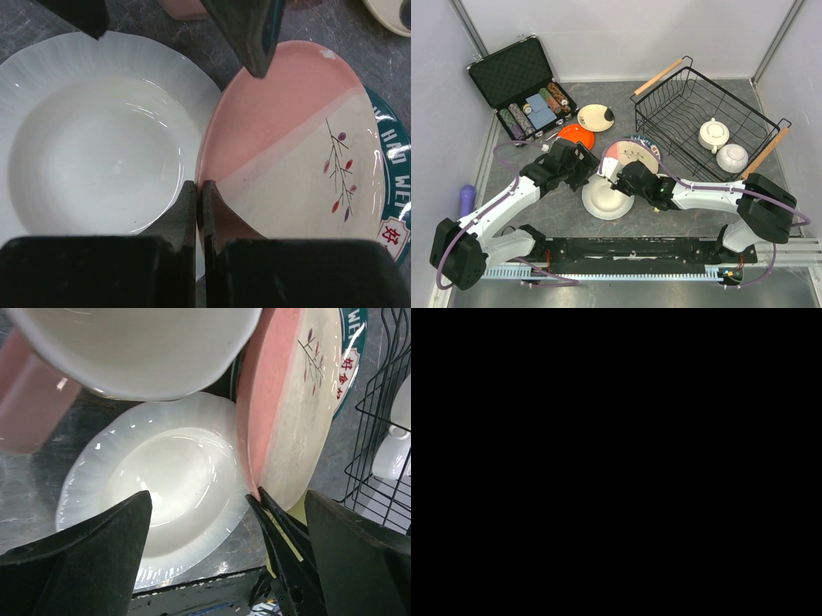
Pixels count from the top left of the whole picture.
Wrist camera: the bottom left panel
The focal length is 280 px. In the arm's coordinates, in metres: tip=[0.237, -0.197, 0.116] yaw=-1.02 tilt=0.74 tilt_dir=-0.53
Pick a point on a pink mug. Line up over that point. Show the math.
Pink mug: at (18, 404)
Going straight down, the gripper lands at: (149, 436)
Gap right in the picture ≈ -0.071 m
Gap up in the picture ≈ 0.067 m
Picture right, in the arm's axes = (cos(yaw), sin(yaw)) = (cos(-1.02), sin(-1.02)) = (0.523, -0.852)
Picture up, in the arm's axes = (-sin(yaw), cos(yaw)) = (0.852, 0.523)
Move = gap right × picture right + gap up × picture up = -0.071 × (0.523, -0.852) + 0.067 × (0.852, 0.523) = (0.020, 0.096) m
Target = tip + move = (0.237, -0.197) + (0.020, 0.096) = (0.257, -0.101) m
Length of the move = √(0.020² + 0.096²) = 0.098 m
Lined up already (within 0.02 m)? 0.098 ≥ 0.02, so no
